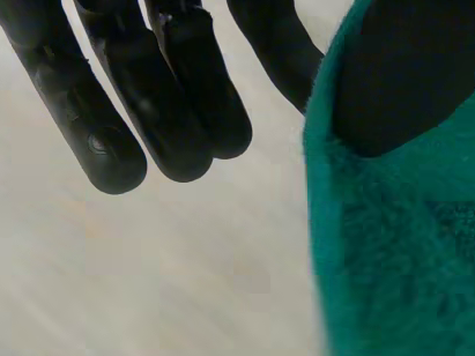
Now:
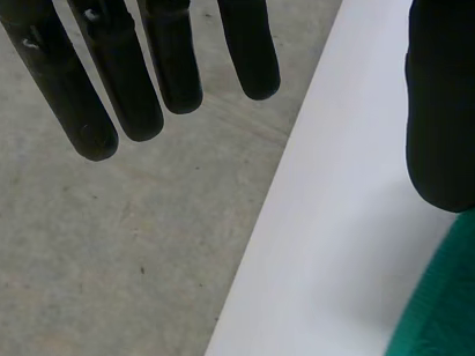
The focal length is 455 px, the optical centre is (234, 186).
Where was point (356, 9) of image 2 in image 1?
out of view
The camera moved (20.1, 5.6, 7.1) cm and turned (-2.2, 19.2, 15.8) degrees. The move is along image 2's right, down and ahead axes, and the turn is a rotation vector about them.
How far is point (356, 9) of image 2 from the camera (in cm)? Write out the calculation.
In image 1: out of view, so can't triangulate
Depth by eye ≈ 51.6 cm
